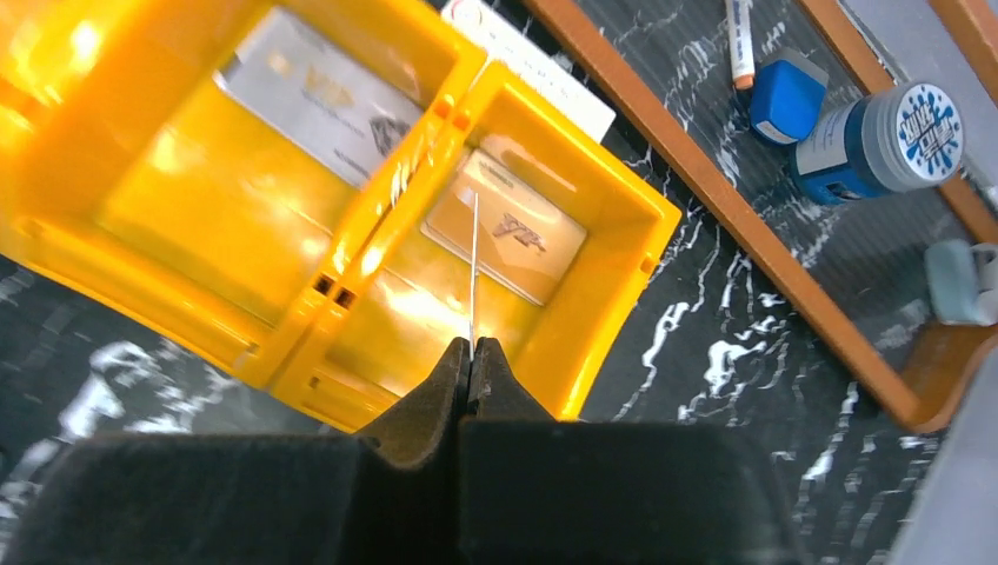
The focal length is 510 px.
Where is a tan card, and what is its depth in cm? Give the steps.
Location: (531, 238)
Edges: (448, 189), (566, 268)
Span in the image = √((566 − 448)² + (268 − 189)²) = 142 px
Physical span ≈ 8.4 cm
Depth = focal length × physical span / span in the image = 510 × 8.4 / 142 = 30.2 cm
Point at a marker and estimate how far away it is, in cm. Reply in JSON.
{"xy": [739, 28], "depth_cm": 32.8}
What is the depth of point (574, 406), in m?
0.23
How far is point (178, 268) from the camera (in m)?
0.25
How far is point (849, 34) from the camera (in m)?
0.37
